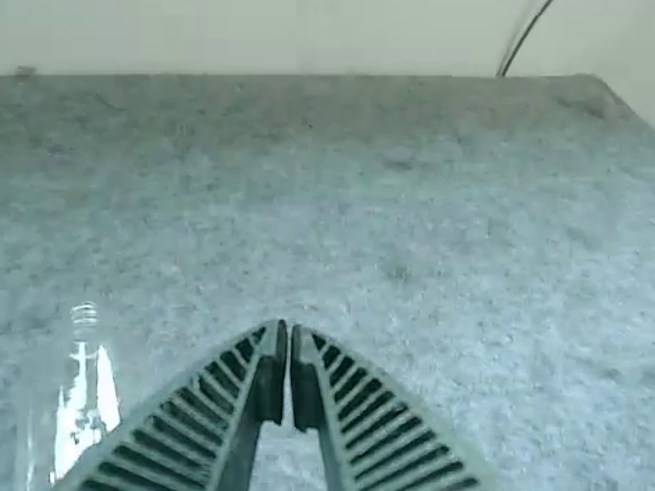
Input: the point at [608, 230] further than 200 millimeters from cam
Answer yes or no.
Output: yes
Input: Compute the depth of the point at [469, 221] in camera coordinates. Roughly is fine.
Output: about 361 millimeters
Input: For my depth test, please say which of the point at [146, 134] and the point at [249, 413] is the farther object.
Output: the point at [146, 134]
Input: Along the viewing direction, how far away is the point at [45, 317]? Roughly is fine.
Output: about 260 millimeters
